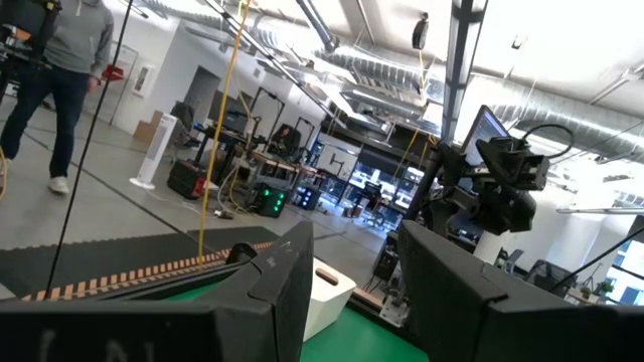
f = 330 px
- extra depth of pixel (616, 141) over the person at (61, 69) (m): 1.1
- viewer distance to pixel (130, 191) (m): 3.3
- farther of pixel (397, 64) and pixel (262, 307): pixel (397, 64)
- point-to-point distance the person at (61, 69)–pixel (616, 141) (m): 5.0
